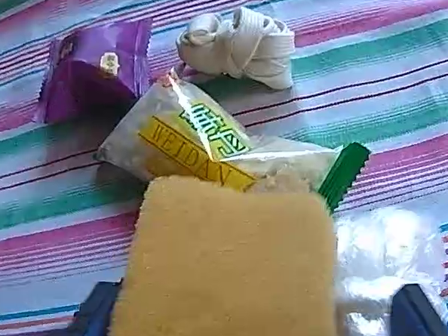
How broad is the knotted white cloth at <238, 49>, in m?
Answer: Best guess: 0.033 m.
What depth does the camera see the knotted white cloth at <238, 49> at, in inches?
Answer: It's 7.9 in away.
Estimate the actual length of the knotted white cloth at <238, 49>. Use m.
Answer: I'd put the knotted white cloth at <238, 49> at 0.051 m.
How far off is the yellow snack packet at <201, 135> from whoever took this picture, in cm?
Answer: I'd say 17.8 cm.
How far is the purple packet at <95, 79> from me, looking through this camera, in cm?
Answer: It's about 20.9 cm away.
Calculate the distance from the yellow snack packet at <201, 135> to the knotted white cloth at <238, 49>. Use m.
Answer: Roughly 0.047 m.
